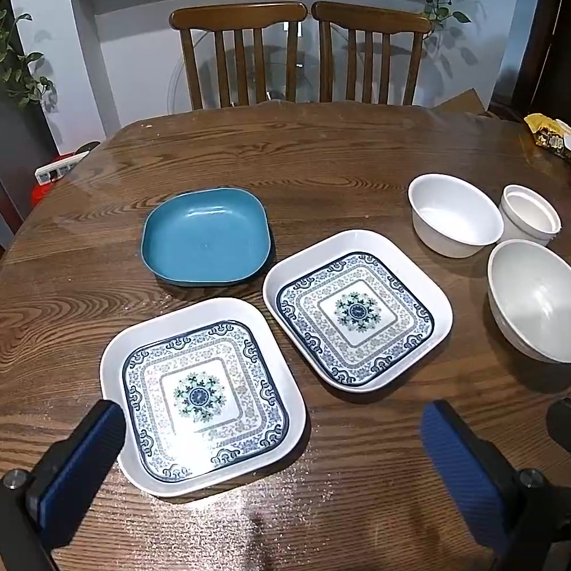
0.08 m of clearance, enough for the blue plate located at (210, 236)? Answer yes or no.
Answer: no
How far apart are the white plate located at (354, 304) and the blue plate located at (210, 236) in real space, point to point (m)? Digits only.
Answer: 0.160
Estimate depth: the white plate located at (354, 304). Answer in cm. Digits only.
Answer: 31.5
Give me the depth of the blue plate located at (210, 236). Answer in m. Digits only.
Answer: 0.356
